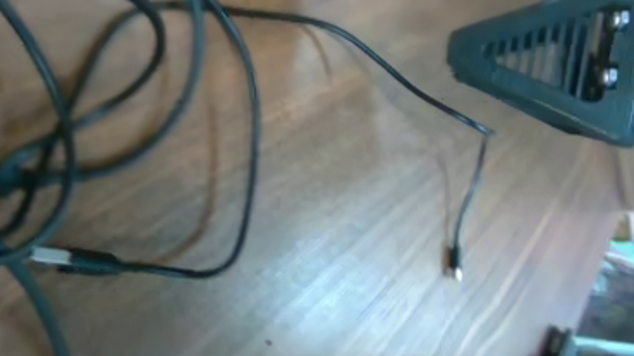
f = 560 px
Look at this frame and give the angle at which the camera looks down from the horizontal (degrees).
39 degrees
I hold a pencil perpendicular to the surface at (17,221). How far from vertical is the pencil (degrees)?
1 degree
